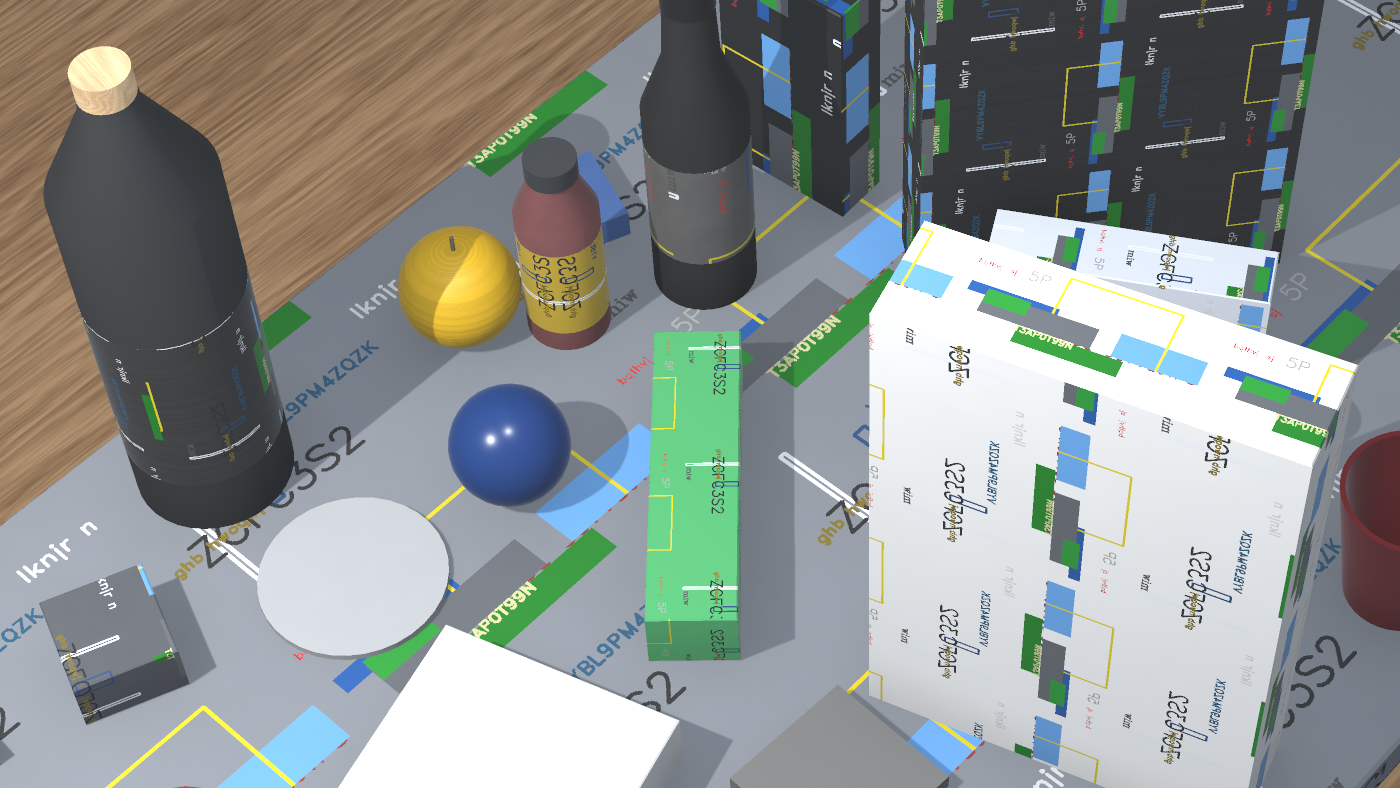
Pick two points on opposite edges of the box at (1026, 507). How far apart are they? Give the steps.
Actual size ≈ 21.2 cm
Edge pixels: (869, 455), (1308, 601)
Size in pixels = √((1308 - 869)² + (601 - 455)²) = 463 px
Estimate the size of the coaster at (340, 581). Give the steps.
Actual size ≈ 10.2 cm
Edge pixels: (260, 603), (446, 553)
Size in pixels = √((446 - 260)² + (603 - 553)²) = 193 px
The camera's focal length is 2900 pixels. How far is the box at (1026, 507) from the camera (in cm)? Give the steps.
Depth = focal length · actual size / size in pixels = 2900 · 21.2 / 463 = 132.8 cm
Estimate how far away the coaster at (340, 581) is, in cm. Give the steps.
Depth = focal length · actual size / size in pixels = 2900 · 10.2 / 193 = 153.3 cm
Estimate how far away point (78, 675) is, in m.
1.491
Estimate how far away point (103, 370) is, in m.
1.504
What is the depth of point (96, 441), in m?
2.445
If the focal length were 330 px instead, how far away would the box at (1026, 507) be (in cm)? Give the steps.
Depth = focal length · actual size / size in pixels = 330 · 21.2 / 463 = 15.1 cm
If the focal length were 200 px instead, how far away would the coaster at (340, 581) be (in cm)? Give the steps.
Depth = focal length · actual size / size in pixels = 200 · 10.2 / 193 = 10.6 cm
